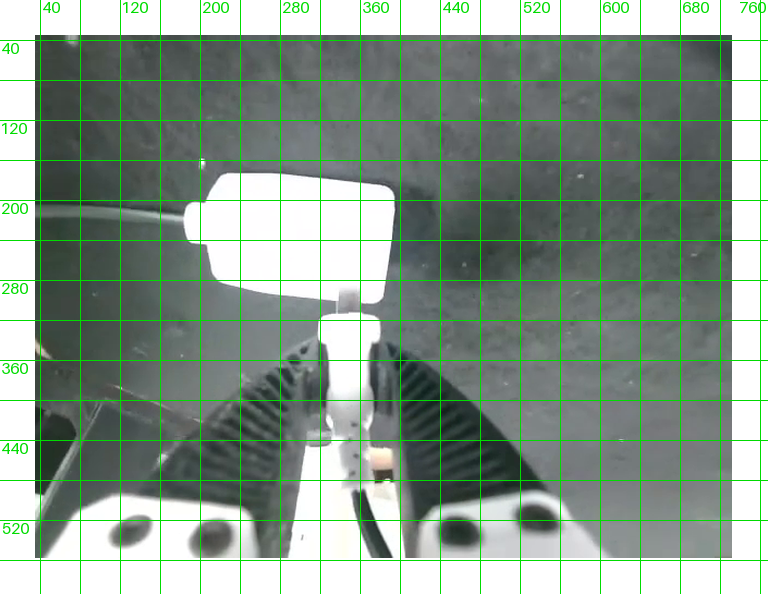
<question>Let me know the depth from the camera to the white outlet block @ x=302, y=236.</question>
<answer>approx. 128 mm</answer>
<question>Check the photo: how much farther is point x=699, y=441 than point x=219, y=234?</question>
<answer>approx. 81 mm</answer>
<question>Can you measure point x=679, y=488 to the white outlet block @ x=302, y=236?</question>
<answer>approx. 236 mm</answer>
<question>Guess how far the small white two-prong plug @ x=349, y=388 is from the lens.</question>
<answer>approx. 125 mm</answer>
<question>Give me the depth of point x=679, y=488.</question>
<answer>approx. 247 mm</answer>
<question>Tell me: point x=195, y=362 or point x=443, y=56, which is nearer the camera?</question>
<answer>point x=443, y=56</answer>
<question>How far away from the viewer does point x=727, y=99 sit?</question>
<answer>approx. 112 mm</answer>
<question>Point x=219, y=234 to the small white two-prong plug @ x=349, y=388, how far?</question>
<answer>approx. 54 mm</answer>
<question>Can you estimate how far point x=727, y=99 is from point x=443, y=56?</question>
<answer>approx. 65 mm</answer>
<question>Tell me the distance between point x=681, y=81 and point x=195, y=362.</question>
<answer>approx. 185 mm</answer>
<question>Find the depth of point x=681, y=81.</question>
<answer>approx. 110 mm</answer>
